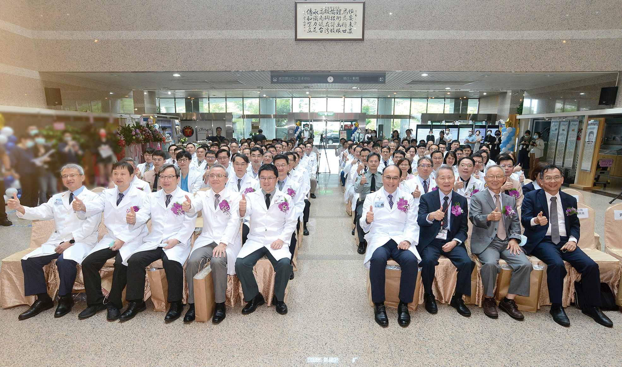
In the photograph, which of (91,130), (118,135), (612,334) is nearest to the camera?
(612,334)

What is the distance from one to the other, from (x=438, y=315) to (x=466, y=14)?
7.49 meters

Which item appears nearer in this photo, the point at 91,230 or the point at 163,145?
the point at 91,230

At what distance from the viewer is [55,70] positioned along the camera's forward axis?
7.66 meters

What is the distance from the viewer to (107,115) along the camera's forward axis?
4.36 meters

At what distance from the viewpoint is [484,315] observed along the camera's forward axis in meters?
3.11

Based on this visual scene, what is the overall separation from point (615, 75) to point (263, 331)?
35.5 feet

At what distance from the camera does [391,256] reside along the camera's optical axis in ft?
10.5

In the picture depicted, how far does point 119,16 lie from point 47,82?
2.56 meters

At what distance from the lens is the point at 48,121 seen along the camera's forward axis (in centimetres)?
287

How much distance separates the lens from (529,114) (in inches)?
455

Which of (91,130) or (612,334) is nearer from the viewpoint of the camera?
(612,334)

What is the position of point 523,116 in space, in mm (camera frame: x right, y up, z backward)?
(8191, 2580, -11852)

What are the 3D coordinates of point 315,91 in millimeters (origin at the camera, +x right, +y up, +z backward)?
(190, 4281, -14227)

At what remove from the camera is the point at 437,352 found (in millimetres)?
2586

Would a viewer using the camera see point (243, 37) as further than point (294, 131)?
No

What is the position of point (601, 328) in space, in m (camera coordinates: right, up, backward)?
(2.73, -1.36, -2.88)

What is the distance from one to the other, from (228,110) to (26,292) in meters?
15.3

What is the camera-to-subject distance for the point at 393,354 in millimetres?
2562

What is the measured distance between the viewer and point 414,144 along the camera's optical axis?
9.17 meters

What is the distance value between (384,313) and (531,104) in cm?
1225

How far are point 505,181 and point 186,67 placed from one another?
7.50 m

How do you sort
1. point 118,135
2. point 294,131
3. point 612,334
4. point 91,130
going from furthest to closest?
point 294,131 → point 118,135 → point 91,130 → point 612,334
